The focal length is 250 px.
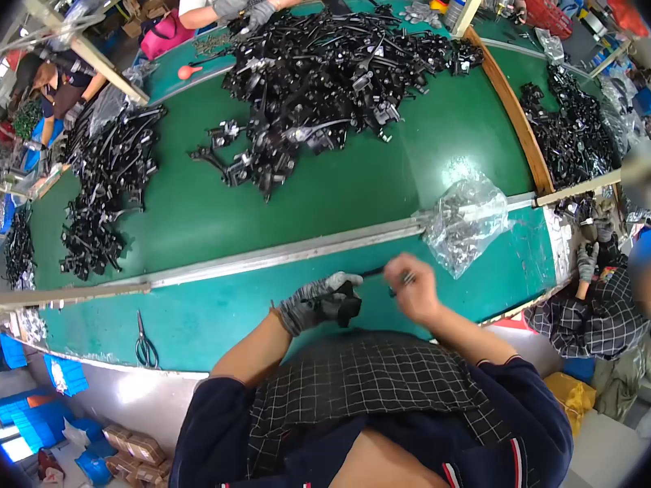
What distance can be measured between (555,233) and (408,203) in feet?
1.72

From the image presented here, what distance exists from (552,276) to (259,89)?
100.3cm

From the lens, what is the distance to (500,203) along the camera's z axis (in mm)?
451

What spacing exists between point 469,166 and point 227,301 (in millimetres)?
731

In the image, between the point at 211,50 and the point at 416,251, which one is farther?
the point at 211,50

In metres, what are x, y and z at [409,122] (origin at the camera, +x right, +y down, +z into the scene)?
(0.220, -0.318, 0.575)

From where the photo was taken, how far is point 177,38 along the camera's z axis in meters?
0.82

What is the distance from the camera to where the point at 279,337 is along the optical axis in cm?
37.5

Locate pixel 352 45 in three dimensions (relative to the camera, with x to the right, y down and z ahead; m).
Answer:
(0.079, -0.580, 0.560)

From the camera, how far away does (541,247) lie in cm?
53.6

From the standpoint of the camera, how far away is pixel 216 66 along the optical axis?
640 mm

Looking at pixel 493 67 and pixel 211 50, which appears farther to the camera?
pixel 211 50

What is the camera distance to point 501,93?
54.9 centimetres

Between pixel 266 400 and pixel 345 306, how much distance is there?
18.5 cm

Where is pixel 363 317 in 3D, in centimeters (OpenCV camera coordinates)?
(7.3, 14.0, 45.7)

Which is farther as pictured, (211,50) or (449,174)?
(211,50)

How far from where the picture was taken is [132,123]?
0.62 metres

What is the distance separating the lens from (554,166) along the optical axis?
48.3cm

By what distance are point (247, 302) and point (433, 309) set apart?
0.45 m

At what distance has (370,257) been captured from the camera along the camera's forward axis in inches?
22.53

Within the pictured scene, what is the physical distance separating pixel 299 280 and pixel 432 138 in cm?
50.2
